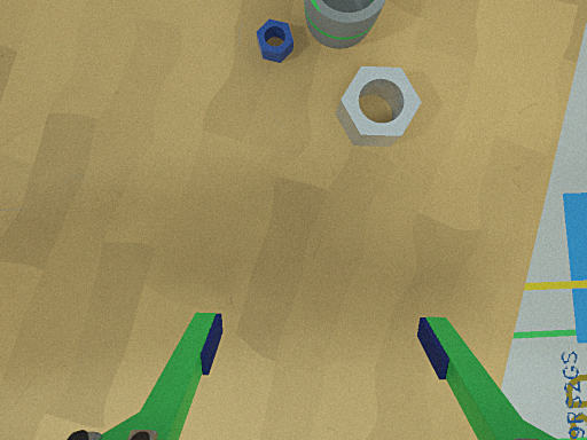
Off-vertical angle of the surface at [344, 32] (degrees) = 2
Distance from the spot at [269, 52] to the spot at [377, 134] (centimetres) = 6.6
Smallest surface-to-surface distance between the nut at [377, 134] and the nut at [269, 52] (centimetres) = 3.5
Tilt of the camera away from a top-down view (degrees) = 5
